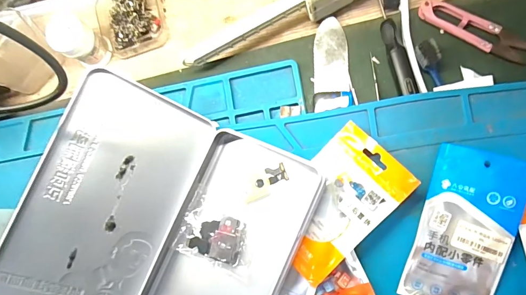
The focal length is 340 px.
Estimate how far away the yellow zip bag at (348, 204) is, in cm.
27.4
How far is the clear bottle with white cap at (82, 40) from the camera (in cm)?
31.7
